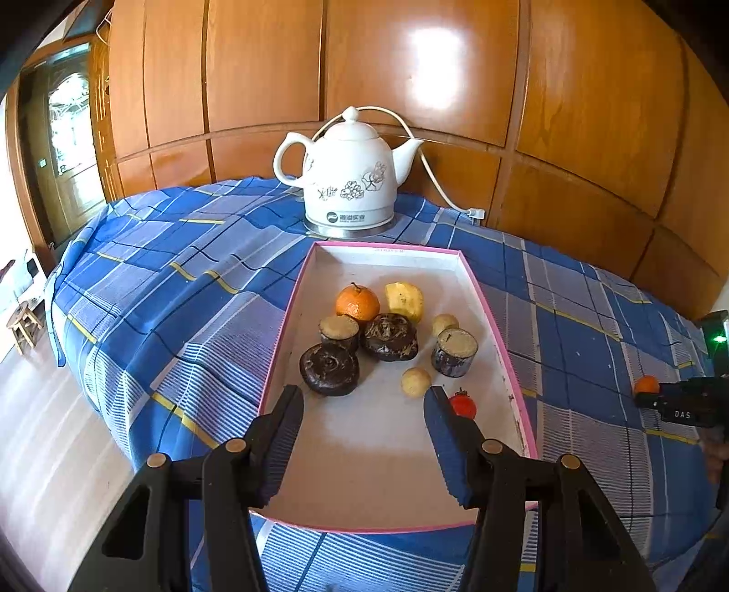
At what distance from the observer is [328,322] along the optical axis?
0.24 metres

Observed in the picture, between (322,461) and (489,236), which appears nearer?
(322,461)

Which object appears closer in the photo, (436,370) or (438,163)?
(436,370)

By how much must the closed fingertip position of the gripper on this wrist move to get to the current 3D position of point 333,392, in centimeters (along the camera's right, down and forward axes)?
(-2.1, 2.1, 7.2)

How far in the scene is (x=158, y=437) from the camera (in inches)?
6.93

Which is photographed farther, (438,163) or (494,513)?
(438,163)

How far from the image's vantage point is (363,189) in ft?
1.21

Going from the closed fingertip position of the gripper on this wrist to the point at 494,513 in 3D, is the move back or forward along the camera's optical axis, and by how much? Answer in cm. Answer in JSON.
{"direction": "back", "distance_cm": 8.1}

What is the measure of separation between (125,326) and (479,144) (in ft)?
2.08

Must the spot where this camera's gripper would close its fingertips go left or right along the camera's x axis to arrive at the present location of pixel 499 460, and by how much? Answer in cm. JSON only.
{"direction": "right", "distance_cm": 4.1}

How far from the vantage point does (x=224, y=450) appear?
0.07 meters

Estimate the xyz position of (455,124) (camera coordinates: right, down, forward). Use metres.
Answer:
(0.175, -0.361, 0.411)

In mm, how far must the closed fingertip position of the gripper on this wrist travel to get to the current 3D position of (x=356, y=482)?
84

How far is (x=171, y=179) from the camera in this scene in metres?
0.74

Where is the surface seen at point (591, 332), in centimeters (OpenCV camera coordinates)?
(31.9, 2.1, 29.4)

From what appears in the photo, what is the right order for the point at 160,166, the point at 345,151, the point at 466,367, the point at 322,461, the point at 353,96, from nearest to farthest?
the point at 322,461
the point at 466,367
the point at 345,151
the point at 353,96
the point at 160,166

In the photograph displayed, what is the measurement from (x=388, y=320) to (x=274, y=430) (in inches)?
6.63

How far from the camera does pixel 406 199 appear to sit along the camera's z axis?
1.772ft

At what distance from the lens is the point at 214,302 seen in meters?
0.29

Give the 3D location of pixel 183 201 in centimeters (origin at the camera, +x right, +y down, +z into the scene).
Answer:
(-46.2, -30.2, 57.2)

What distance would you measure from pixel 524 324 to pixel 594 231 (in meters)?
0.37

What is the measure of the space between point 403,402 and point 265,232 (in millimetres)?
334

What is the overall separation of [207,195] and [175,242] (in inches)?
10.06

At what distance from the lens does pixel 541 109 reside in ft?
1.05

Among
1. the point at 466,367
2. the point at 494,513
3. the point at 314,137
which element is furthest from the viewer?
the point at 314,137

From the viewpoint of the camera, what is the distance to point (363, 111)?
453mm

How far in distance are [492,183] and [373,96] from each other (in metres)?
0.29
